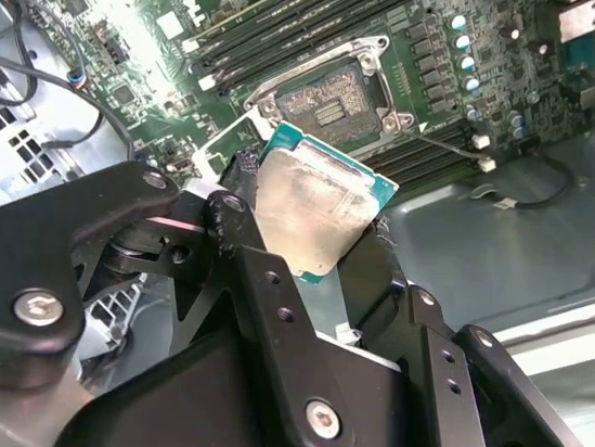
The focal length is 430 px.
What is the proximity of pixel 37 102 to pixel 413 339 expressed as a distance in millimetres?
319

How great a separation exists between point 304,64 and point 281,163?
6.60 inches

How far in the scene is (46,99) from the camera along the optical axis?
0.994ft

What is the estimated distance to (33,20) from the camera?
0.272 m

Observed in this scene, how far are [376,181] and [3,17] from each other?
0.275 m

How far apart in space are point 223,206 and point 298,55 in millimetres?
198

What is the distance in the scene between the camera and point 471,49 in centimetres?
27.9

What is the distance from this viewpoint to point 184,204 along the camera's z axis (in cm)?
11.1

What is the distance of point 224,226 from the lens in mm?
101

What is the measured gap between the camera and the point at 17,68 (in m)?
0.259

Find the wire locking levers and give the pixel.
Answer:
(460, 150)

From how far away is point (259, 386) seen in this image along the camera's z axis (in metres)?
0.066

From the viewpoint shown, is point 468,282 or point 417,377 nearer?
point 417,377

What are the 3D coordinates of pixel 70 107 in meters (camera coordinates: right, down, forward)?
(-0.165, -0.084, 0.307)

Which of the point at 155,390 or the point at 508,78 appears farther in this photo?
the point at 508,78

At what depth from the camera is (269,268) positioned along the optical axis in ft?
0.290

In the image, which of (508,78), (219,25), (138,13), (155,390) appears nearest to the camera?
(155,390)

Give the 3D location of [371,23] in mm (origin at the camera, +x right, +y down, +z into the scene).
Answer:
(45, -123, 270)
